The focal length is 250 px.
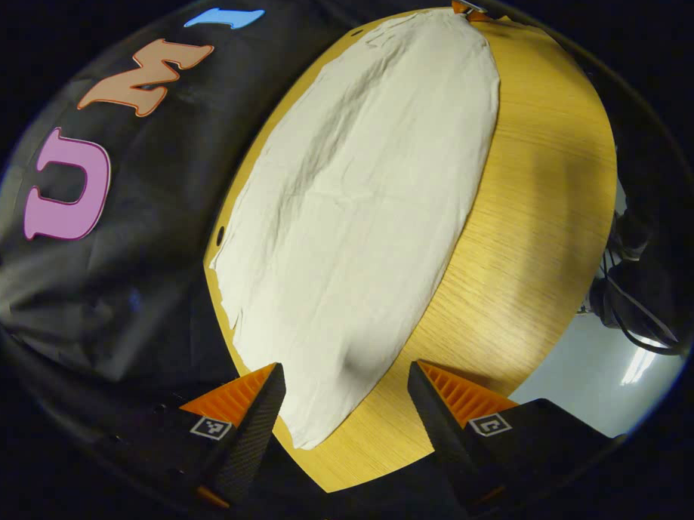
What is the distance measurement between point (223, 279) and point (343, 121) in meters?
0.378

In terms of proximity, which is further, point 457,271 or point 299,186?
point 299,186

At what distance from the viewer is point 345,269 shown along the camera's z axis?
7.47 inches

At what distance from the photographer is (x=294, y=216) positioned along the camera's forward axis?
0.258 meters

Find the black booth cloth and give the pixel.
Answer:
[125,240]

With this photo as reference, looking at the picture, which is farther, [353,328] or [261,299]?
[261,299]

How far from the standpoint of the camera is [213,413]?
0.072 metres

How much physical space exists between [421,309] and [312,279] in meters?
0.110

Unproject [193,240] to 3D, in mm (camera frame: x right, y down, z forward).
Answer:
(-448, -70, 604)

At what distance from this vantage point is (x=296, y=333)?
0.722 feet

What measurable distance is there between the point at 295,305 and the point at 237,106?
0.679 m

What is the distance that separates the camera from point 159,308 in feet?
1.782

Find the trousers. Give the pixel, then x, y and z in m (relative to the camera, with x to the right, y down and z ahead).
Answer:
(365, 193), at (0.015, -0.061, 0.189)

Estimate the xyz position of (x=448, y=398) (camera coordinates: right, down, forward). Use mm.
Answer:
(48, 72, 88)

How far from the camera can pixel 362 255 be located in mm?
181

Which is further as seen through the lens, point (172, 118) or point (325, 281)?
point (172, 118)

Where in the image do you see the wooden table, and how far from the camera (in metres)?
[527,218], 0.103 metres

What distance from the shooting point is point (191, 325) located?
620mm

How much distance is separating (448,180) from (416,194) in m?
0.025

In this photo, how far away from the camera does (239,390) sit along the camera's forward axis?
0.322 feet
